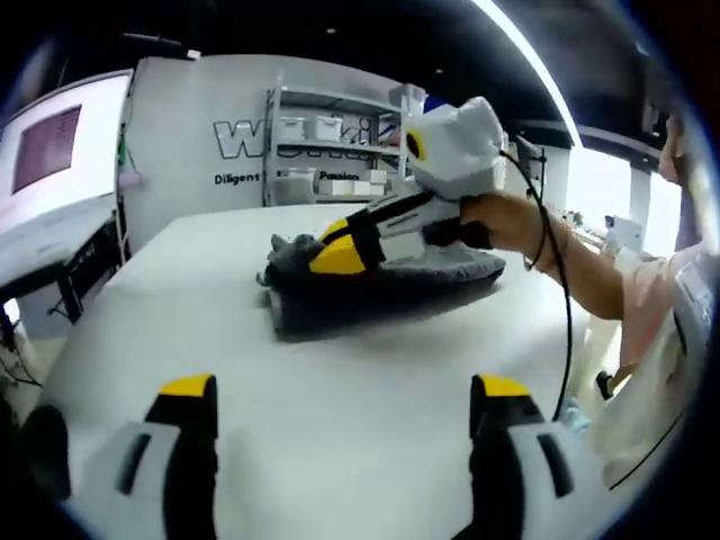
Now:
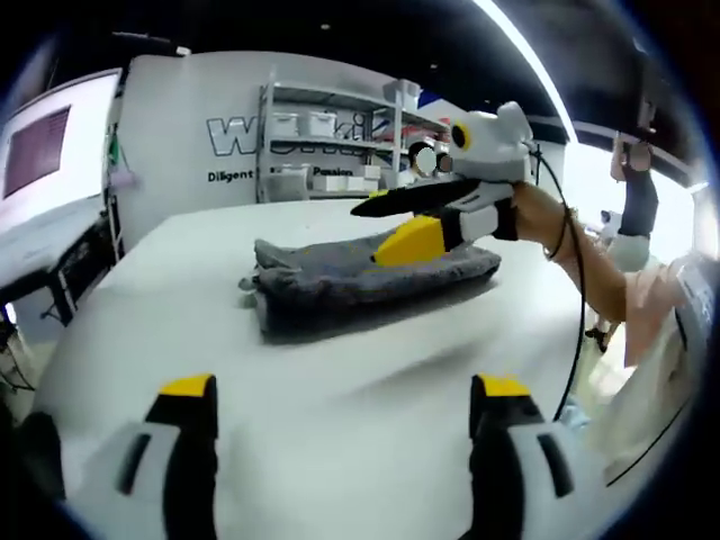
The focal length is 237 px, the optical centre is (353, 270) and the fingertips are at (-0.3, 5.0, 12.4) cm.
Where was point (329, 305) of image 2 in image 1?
[341, 304]
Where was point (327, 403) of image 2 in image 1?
[332, 403]
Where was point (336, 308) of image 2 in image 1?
[349, 308]
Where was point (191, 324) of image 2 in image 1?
[202, 323]
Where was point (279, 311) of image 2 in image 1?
[293, 310]
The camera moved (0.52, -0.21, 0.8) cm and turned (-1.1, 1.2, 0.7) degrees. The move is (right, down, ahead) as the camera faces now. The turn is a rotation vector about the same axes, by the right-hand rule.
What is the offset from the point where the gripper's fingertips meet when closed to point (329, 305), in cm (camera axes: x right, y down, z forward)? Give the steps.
Same point in image 1: (341, 304)
Lens distortion: small
With the camera's turn undone = (341, 304) rotated by (1.1, -1.2, -0.7) degrees = (336, 300)
Shift in x = 336 - 329 = 7 px, too small to triangulate
Depth: about 21.5 cm
Right of the camera = (x - centre x) * depth / focal length = (329 - 353) * 21.5 / 237 = -2.2 cm
Down from the camera = (y - centre y) * depth / focal length = (305 - 270) * 21.5 / 237 = 3.2 cm
From the fingertips = (right, down, depth) - fingertips = (-2.2, 3.2, 21.5) - (-0.3, 5.0, 12.4) = (-1.9, -1.8, 9.1) cm
Would closing now pinch that exact spot? no
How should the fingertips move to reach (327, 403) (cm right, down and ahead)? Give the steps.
Same point in image 1: (332, 403)
Lens distortion: too large to triangulate
Depth: about 14.4 cm
Right of the camera: about -1.8 cm
Down from the camera: about 9.1 cm
From the fingertips = (right, down, depth) - fingertips = (-1.8, 9.1, 14.4) - (-0.3, 5.0, 12.4) = (-1.5, 4.1, 2.0) cm
Would closing now pinch that exact spot? no
